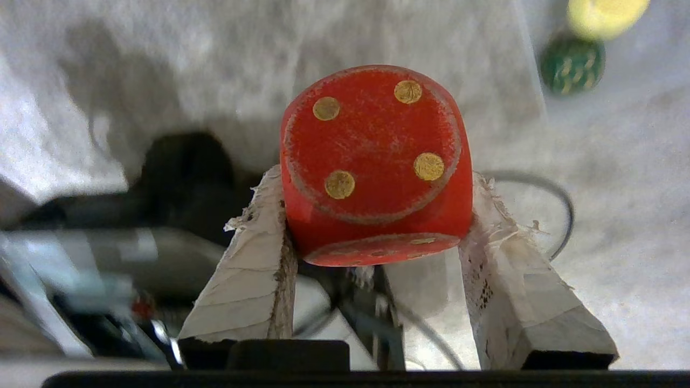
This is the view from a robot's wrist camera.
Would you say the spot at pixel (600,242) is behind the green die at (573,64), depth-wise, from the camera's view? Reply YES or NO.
YES
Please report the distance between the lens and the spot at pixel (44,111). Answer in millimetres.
Its depth is about 559 millimetres.
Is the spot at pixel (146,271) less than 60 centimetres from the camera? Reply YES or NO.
YES
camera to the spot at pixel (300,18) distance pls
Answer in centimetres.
I'd say 41.7 centimetres.
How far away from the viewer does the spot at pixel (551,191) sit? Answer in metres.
About 0.511 metres from the camera.
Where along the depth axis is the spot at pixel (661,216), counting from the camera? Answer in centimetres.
50.9 centimetres, roughly.
